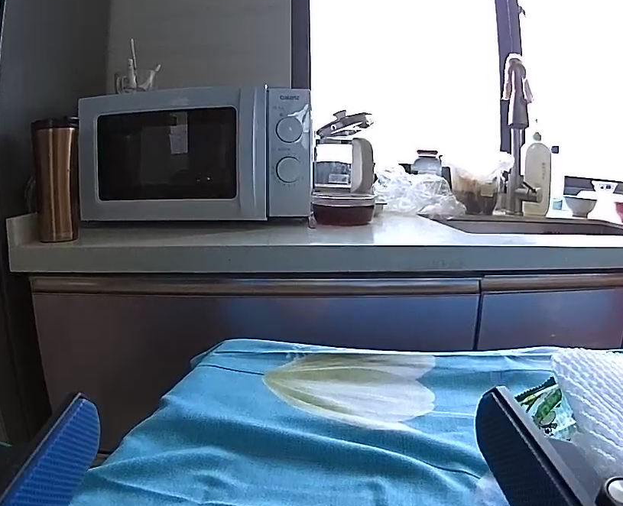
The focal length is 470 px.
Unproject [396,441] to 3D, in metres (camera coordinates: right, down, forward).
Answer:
(0.062, 0.134, 0.314)

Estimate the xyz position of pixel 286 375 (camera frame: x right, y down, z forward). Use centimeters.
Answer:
(-2.3, 11.3, 42.6)

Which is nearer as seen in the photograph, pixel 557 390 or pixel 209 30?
pixel 557 390

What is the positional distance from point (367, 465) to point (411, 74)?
1236 millimetres

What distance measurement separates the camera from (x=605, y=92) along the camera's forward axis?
1376mm

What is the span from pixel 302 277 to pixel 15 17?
0.644m

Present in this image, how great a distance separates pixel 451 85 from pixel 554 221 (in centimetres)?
50.0

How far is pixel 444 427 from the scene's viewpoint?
1.113 feet

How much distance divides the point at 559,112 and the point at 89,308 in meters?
1.474

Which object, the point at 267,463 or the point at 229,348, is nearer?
the point at 267,463

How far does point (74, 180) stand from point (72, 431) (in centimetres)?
71.1

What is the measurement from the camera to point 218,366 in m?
0.441

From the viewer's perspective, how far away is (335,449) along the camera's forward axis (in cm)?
30.0

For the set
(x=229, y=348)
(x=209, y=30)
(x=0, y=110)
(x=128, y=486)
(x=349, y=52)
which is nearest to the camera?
(x=128, y=486)

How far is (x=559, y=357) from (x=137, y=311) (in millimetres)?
568

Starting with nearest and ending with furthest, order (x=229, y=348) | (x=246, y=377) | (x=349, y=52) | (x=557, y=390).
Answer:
(x=557, y=390) → (x=246, y=377) → (x=229, y=348) → (x=349, y=52)

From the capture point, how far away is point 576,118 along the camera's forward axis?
4.520 ft

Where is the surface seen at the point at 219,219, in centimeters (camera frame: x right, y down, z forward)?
(-16.2, -5.9, 81.8)

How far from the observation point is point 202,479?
268 mm

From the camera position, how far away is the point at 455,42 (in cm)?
129.4

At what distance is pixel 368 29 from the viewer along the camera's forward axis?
4.156 feet

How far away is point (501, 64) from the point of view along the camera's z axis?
130.6cm
